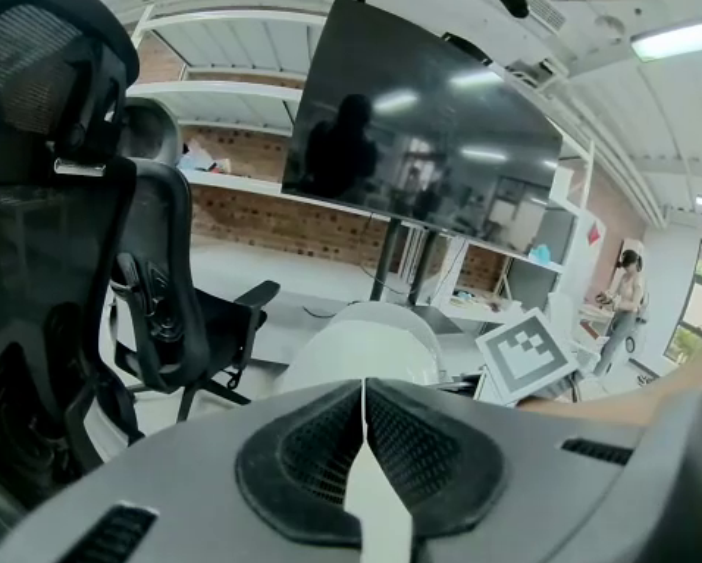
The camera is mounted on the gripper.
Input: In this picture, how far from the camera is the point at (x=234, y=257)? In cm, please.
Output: 119.0 cm.
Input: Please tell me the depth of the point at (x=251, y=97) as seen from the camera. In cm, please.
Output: 77.1 cm.
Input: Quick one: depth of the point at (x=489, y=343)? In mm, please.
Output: 164 mm.
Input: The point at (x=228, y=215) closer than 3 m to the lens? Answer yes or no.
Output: Yes.
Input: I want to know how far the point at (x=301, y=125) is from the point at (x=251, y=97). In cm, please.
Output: 51.2 cm.
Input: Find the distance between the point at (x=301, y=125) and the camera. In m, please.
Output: 0.564 m.
